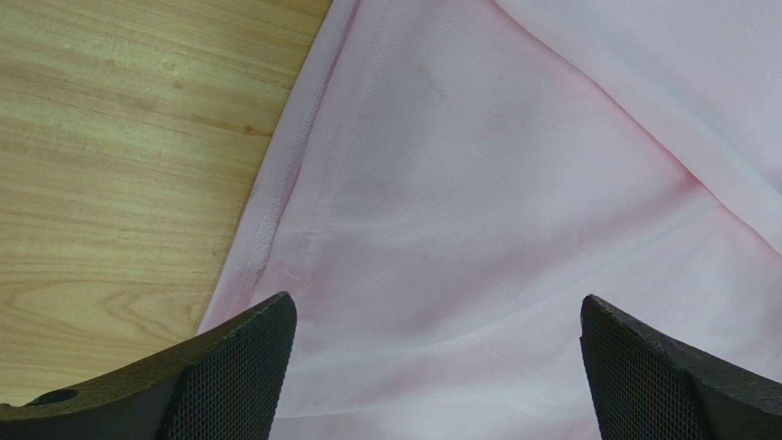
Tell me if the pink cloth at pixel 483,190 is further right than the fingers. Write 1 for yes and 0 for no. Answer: 1
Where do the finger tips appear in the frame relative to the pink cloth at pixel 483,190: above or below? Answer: In the frame, the finger tips are below the pink cloth at pixel 483,190.
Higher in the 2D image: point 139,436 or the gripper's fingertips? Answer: In the 2D image, the gripper's fingertips appear higher than point 139,436.
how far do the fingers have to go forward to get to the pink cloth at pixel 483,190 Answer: The pink cloth at pixel 483,190 is 9 centimetres ahead.
